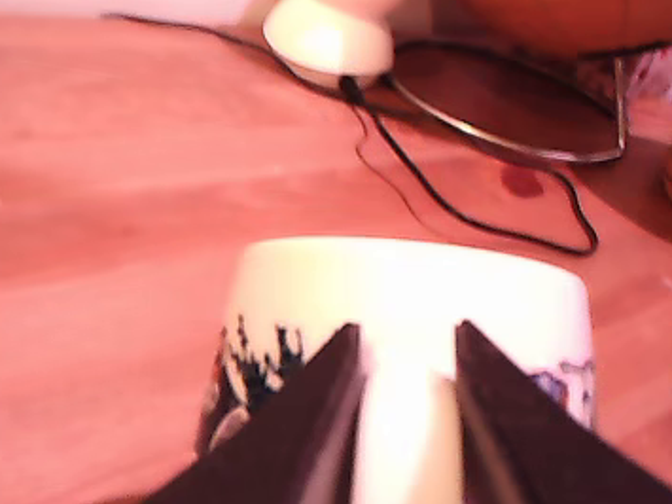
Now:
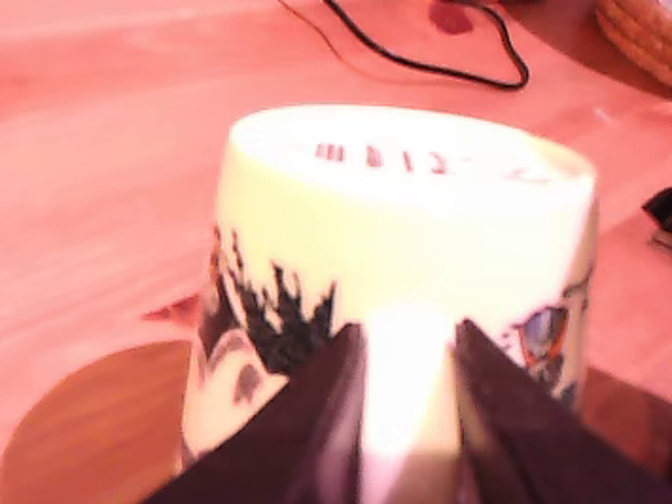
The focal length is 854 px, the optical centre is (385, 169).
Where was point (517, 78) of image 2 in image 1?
[586, 245]
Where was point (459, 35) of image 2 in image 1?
[529, 198]
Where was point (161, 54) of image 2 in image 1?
[254, 209]
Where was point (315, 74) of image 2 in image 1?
[393, 233]
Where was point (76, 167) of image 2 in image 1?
[175, 317]
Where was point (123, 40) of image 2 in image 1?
[221, 195]
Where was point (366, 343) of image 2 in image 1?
moved
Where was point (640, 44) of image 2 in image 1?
out of view
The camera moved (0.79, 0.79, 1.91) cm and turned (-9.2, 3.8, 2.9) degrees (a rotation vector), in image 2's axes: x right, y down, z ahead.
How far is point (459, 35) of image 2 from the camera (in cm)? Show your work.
Same point in image 1: (529, 198)
Lens distortion: small
Without the rotation = (529, 198) rotated by (9.2, -3.8, -2.9) degrees = (470, 55)
Disparity in y = 55 - 35 = 20 px
Pixels from centre = 55 - 169 = -114 px
Depth = (focal length × move down - pixels from centre × move ahead) / disparity = (854 × 0.79 - (-114) × 1.91) / 20 = (674.66 - (-217.74)) / 20 = 892.4 / 20 = 44.6 cm
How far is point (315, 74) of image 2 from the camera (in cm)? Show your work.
Same point in image 1: (393, 233)
Lens distortion: small
Without the rotation = (393, 233) rotated by (9.2, -3.8, -2.9) degrees = (336, 97)
Disparity in y = 97 - 74 = 23 px
Pixels from centre = 97 - 169 = -72 px
Depth = (focal length × move down - pixels from centre × move ahead) / disparity = (854 × 0.79 - (-72) × 1.91) / 23 = (674.66 - (-137.52)) / 23 = 812.18 / 23 = 35.3 cm
